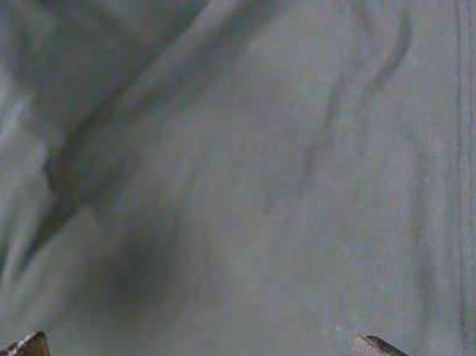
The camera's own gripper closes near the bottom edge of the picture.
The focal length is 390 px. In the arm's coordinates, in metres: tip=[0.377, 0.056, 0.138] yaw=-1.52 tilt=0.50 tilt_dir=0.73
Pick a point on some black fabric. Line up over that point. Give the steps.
Black fabric: at (198, 183)
Spot straight below the gripper: (289, 258)
Gap right in the picture ≈ -0.060 m
Gap up in the picture ≈ 0.046 m
Picture right, in the arm's axes = (cos(yaw), sin(yaw)) = (cos(-1.52), sin(-1.52)) = (0.051, -0.999)
Picture up, in the arm's axes = (-sin(yaw), cos(yaw)) = (0.999, 0.051)
Move = gap right × picture right + gap up × picture up = -0.060 × (0.051, -0.999) + 0.046 × (0.999, 0.051) = (0.043, 0.062) m
New position = tip + move = (0.377, 0.056) + (0.043, 0.062) = (0.420, 0.118) m
Distance to move = √(0.043² + 0.062²) = 0.075 m
Lined up before the move (within 0.02 m)? 0.075 ≥ 0.02, so no
